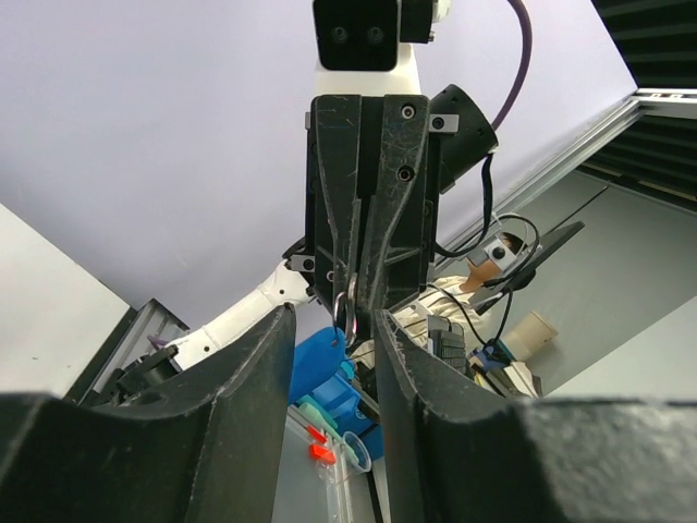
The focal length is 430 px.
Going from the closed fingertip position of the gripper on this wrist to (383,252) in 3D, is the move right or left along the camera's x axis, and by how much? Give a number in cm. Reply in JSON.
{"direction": "right", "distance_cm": 2.0}

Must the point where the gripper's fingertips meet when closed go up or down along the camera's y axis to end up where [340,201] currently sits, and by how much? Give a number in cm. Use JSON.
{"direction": "up", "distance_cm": 4.5}

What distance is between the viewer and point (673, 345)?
219.2cm

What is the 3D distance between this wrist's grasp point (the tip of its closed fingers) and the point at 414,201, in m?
0.09

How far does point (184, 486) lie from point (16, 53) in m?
0.81

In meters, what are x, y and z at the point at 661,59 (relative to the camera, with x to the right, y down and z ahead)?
(1.791, -1.174, 2.404)

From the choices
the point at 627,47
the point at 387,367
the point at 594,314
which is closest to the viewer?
the point at 387,367

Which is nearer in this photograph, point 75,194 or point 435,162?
point 435,162

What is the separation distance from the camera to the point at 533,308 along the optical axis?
326.8 cm

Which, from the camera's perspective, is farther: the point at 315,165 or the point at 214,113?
the point at 214,113

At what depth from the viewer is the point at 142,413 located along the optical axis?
0.06m

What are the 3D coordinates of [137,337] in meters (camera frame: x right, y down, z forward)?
(-0.347, 0.118, 0.708)

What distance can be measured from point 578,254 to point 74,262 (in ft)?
11.55

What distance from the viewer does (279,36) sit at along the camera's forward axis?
65.6 centimetres

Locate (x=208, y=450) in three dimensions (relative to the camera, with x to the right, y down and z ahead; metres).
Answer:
(-0.021, 0.029, 0.066)

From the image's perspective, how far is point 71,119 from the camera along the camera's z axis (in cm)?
67.0

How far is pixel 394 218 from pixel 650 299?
315.6 centimetres

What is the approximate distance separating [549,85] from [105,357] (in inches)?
32.86

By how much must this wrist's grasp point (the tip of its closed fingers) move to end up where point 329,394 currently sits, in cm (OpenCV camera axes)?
(-3.9, 32.2, 98.2)

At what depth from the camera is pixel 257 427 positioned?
0.10 m

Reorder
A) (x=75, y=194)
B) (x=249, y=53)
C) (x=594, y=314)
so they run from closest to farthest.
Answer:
(x=249, y=53) → (x=75, y=194) → (x=594, y=314)

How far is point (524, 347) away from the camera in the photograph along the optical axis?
293.3 centimetres

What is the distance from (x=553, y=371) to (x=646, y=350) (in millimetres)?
598

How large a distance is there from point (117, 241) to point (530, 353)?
281.9 cm

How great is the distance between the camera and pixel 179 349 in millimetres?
506

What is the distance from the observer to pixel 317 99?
0.20 m

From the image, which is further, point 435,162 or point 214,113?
point 214,113
